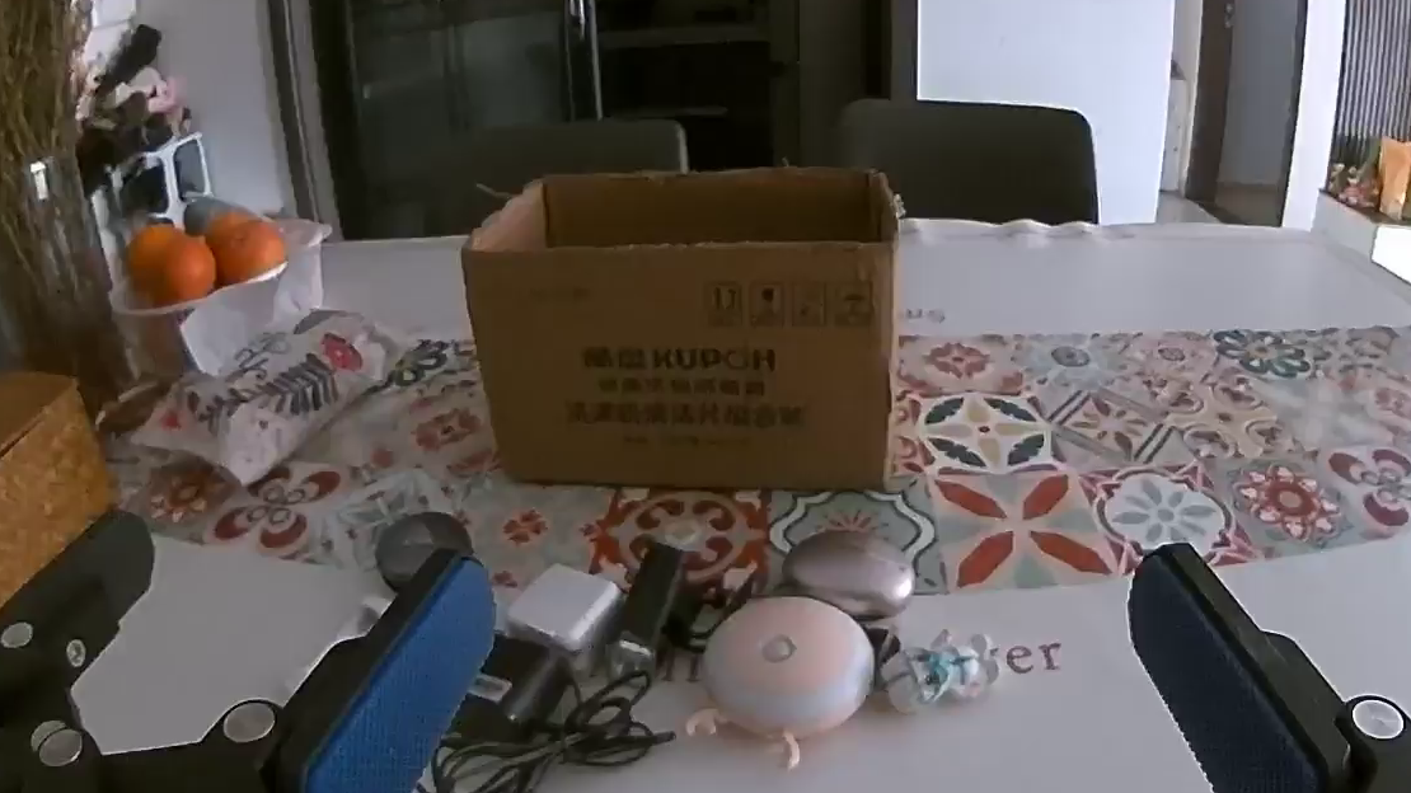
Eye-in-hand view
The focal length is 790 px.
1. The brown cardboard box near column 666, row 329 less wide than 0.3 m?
yes
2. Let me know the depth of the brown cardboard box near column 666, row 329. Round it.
It's 0.40 m away.
